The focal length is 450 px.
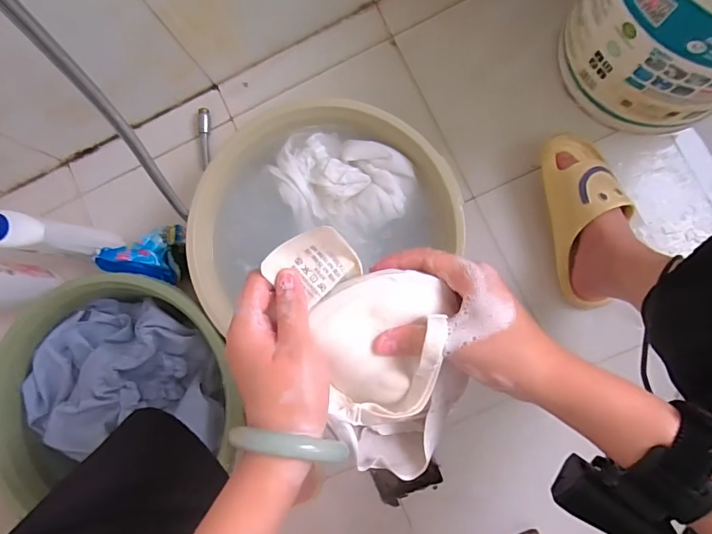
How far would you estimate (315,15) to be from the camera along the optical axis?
0.727 meters

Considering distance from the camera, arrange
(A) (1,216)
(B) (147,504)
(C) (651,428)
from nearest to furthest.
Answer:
(C) (651,428) < (B) (147,504) < (A) (1,216)

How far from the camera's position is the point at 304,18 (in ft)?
2.389

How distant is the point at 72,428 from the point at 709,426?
0.737 metres

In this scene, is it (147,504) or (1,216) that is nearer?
(147,504)

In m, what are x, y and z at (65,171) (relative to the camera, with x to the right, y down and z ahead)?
(-0.519, -0.171, 0.787)

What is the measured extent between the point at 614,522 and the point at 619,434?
0.066m

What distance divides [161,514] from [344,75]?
0.638 meters

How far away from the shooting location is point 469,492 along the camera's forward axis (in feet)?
2.274

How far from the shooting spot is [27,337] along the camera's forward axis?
0.631m

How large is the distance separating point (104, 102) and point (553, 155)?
1.865 feet

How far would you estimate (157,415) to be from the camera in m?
0.417

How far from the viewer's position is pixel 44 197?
80.7cm

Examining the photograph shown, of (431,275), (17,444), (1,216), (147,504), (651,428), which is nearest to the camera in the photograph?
(651,428)

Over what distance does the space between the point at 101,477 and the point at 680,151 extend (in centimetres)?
83.6

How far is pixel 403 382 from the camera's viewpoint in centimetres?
31.0

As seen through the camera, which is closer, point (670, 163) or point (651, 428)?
point (651, 428)

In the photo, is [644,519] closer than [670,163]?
Yes

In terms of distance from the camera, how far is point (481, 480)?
699 millimetres

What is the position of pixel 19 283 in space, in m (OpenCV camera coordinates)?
(-0.517, 0.025, 0.676)

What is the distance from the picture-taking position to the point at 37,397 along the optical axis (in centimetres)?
64.4

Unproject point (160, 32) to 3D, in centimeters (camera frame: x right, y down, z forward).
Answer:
(-27.8, -33.4, 63.0)

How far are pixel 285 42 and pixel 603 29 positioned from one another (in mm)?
467
